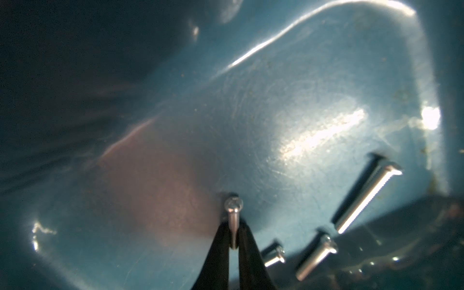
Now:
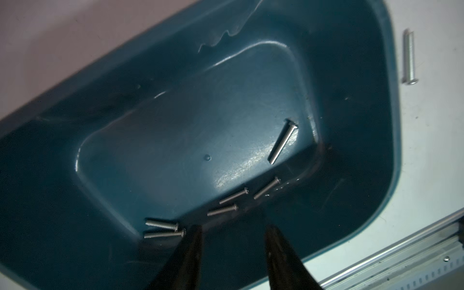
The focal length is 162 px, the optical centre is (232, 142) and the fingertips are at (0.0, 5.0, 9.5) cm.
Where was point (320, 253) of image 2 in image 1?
out of view
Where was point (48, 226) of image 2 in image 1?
out of view
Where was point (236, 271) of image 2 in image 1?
out of view
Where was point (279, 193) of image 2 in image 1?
[356, 281]
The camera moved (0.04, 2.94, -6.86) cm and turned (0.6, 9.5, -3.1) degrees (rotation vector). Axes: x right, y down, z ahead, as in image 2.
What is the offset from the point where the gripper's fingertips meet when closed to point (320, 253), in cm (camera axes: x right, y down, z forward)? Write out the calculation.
Same point in image 1: out of view, so can't triangulate
Estimated depth: about 12.6 cm
Right of the camera: about 6.8 cm
Down from the camera: about 8.1 cm
From the fingertips = (right, down, depth) - fingertips = (6.8, 8.1, 12.6) - (0.0, 5.0, 9.5) = (6.8, 3.1, 3.1) cm
Is that point where the fingertips would close? no
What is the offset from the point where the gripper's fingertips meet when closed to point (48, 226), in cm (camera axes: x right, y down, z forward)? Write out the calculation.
Same point in image 1: out of view, so can't triangulate
Estimated depth: about 12.3 cm
Right of the camera: about -14.0 cm
Down from the camera: about 6.0 cm
From the fingertips = (right, down, depth) - fingertips = (-14.0, 6.0, 12.3) - (0.0, 5.0, 9.5) = (-14.0, 1.0, 2.8) cm
Is that point where the fingertips would close? no
